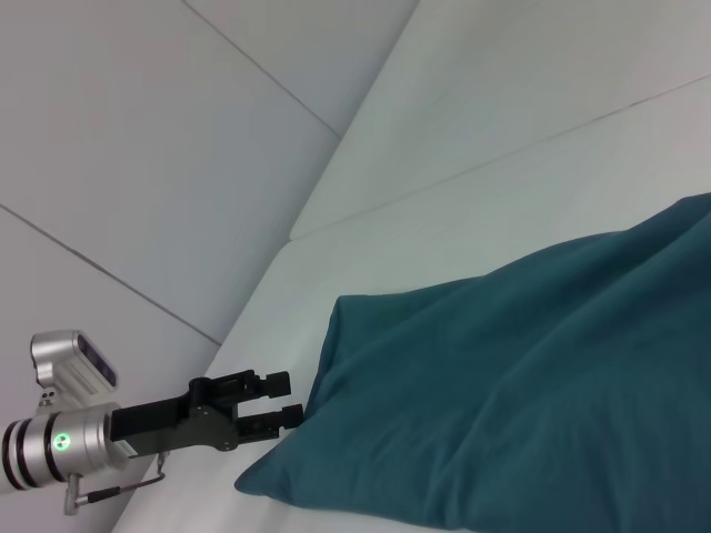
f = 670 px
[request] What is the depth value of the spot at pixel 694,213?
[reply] approx. 37.7 centimeters
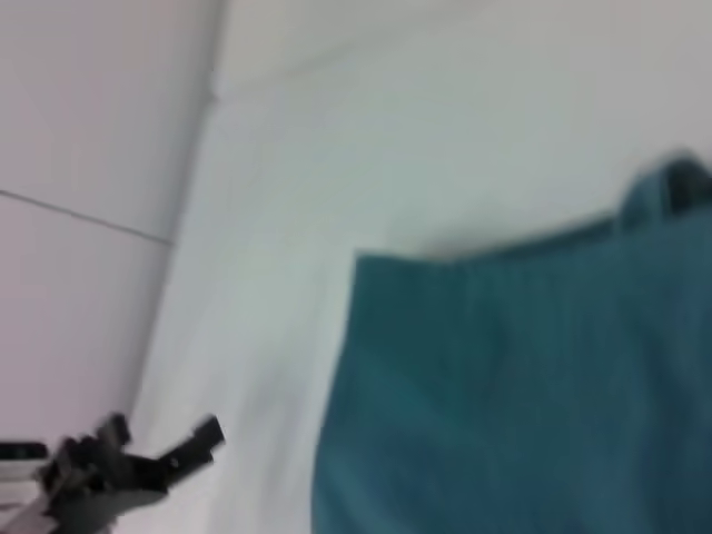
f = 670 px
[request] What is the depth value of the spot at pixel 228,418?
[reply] approx. 61.4 centimeters
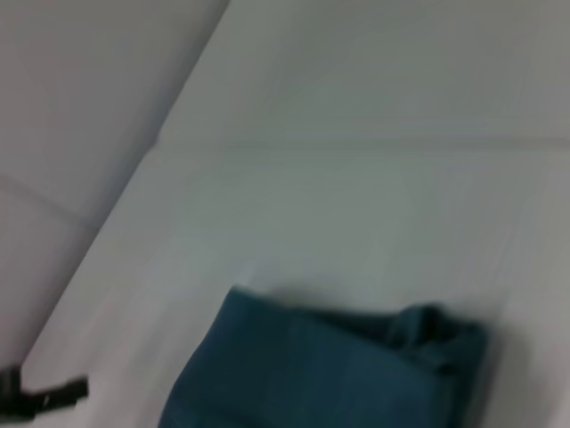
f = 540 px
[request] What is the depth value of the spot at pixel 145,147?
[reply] approx. 93.7 centimeters
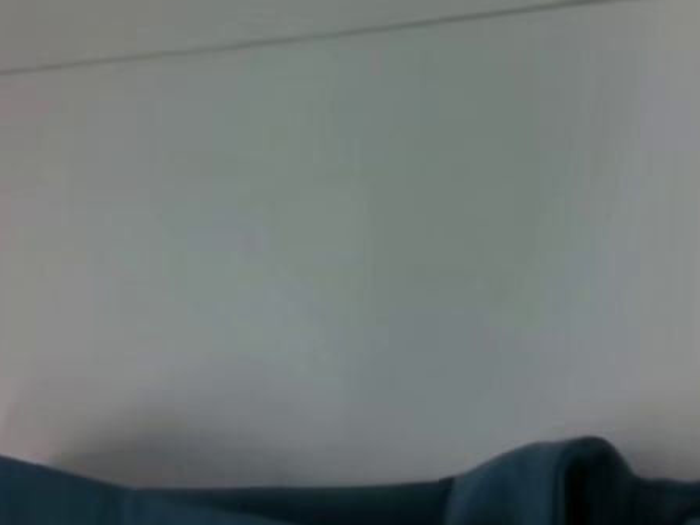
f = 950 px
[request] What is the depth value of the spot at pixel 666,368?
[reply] approx. 25.5 centimeters
